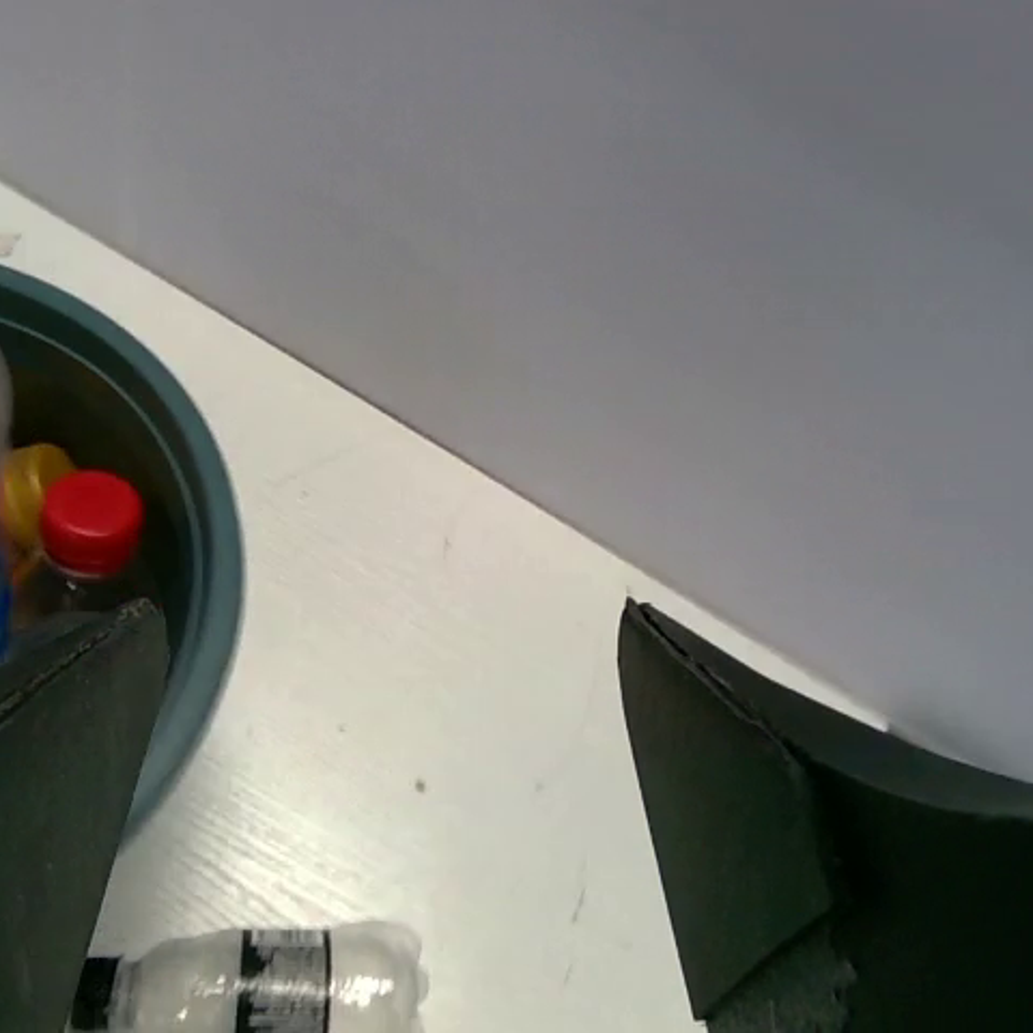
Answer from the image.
Assess: is the red cap at (93, 511) narrow enough for a finger spread of 50mm? -> yes
Is it left or right that the red cap at (93, 511) needs to move in order to be horizontally centred in the image? -> right
